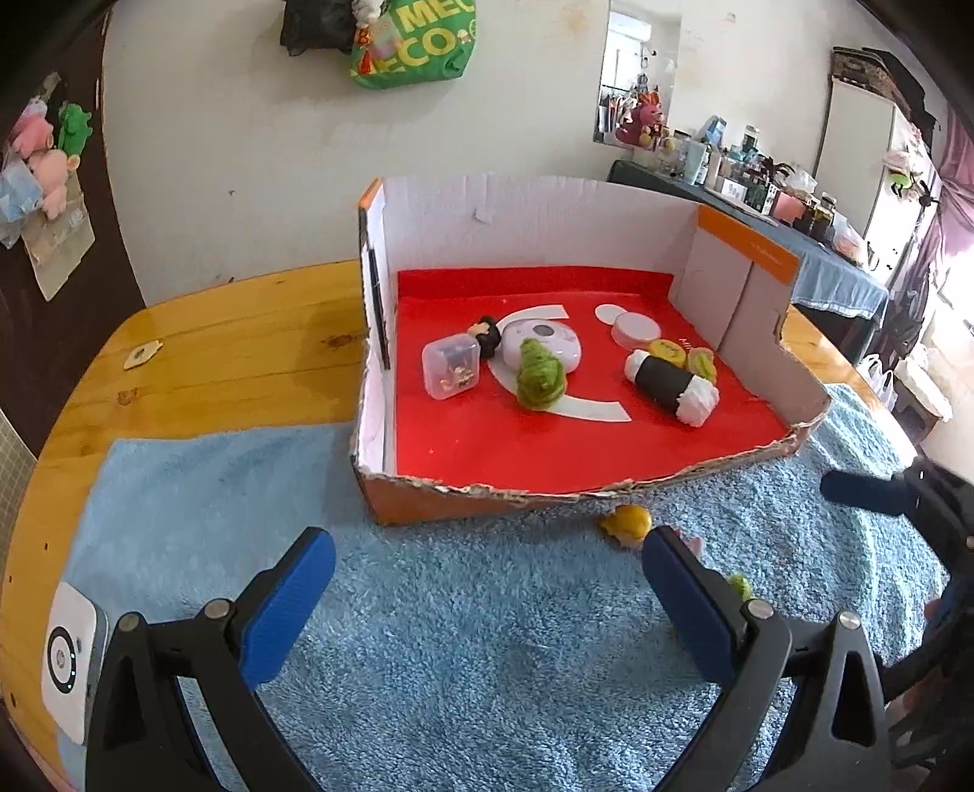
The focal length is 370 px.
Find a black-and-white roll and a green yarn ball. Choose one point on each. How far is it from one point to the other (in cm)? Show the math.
Black-and-white roll: at (670, 387), depth ≈ 21.2 cm
Green yarn ball: at (539, 381), depth ≈ 19.7 cm
Difference in the image plane ≈ 8.5 cm
Depth difference = 21.2 - 19.7 = 1.5 cm
Total distance = sqrt(difference in the image plane^2 + depth difference^2) = sqrt(8.5^2 + 1.5^2) = 8.6 cm
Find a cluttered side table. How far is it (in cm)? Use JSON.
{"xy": [761, 189], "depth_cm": 84.7}
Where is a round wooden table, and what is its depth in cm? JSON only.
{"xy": [232, 354], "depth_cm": 25.7}
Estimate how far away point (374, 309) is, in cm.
20.0
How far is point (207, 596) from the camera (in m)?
0.13
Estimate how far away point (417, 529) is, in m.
0.16
